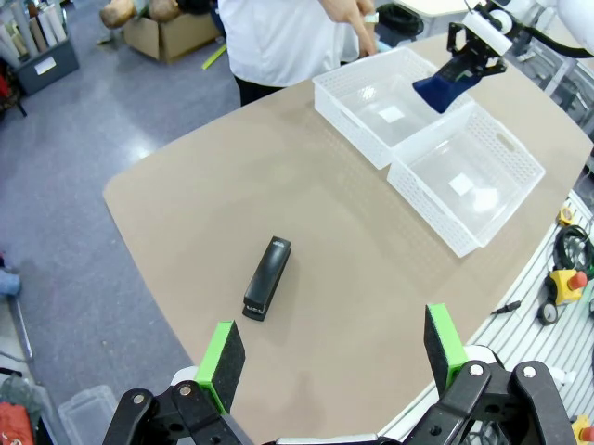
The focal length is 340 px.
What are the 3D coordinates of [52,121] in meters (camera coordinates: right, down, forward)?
(-1.710, -0.737, 1.813)

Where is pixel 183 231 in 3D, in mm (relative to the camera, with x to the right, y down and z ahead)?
(-184, 5, 517)

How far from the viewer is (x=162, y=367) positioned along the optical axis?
122.3cm

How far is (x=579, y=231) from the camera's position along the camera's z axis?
704 millimetres

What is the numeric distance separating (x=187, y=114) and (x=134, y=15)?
0.881 m

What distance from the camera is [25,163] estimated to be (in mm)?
1639

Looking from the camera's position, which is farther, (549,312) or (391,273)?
(549,312)

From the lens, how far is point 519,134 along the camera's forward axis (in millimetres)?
700

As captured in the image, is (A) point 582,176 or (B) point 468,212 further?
(A) point 582,176

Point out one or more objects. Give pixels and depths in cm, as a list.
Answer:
- stapler [266,278]: 44.3 cm

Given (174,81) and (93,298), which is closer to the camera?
(93,298)

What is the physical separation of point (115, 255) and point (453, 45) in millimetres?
1543

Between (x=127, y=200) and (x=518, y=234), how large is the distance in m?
0.732

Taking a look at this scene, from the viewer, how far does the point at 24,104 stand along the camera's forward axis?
1902 mm

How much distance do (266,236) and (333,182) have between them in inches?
6.15

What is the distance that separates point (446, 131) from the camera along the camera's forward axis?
0.620 metres

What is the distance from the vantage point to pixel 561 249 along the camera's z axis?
0.704 meters

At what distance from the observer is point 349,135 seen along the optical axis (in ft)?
2.009
